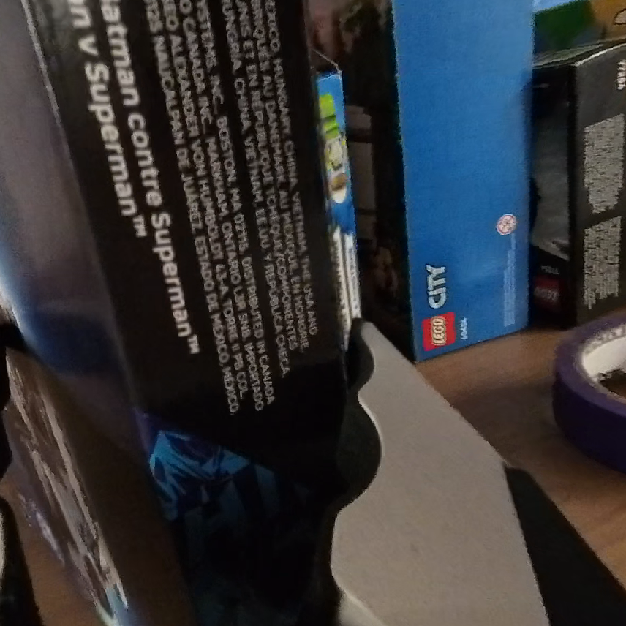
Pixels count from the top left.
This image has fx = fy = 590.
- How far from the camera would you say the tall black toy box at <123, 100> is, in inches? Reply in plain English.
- Looking through the camera, the tall black toy box at <123, 100> is about 3.1 inches away.
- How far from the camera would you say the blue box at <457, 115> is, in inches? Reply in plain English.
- Looking through the camera, the blue box at <457, 115> is about 12.8 inches away.
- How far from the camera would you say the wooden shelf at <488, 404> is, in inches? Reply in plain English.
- Looking through the camera, the wooden shelf at <488, 404> is about 12.2 inches away.
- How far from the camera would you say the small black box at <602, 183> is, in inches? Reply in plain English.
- Looking through the camera, the small black box at <602, 183> is about 14.0 inches away.
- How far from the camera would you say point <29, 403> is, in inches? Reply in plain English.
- Looking through the camera, point <29, 403> is about 5.4 inches away.
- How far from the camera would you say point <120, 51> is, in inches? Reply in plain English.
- Looking through the camera, point <120, 51> is about 3.1 inches away.
